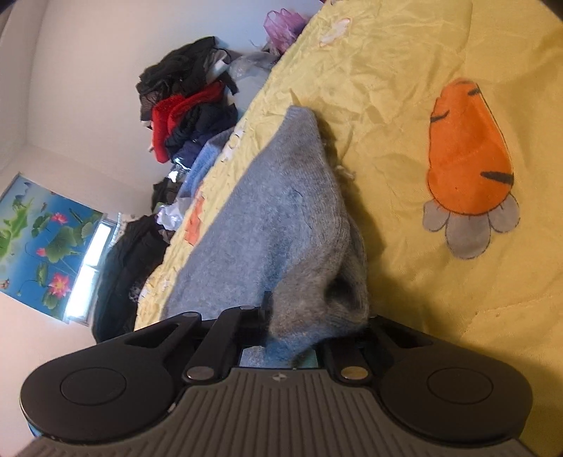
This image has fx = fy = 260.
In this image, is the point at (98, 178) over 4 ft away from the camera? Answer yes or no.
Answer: Yes
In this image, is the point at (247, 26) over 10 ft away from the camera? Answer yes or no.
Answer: No
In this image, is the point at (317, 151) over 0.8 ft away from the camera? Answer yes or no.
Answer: No
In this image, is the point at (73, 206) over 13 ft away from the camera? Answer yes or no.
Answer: No
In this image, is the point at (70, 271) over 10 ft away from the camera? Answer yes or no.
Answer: No
